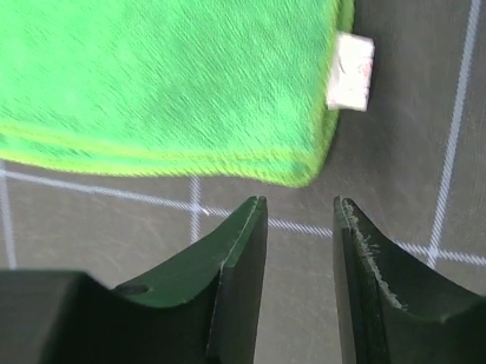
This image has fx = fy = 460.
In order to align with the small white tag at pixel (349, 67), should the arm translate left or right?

Right.

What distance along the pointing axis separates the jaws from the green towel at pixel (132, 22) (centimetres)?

7.5 centimetres.

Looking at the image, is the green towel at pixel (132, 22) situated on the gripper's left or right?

Left.

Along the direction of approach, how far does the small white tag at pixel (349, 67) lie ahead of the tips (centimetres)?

4.9 centimetres.

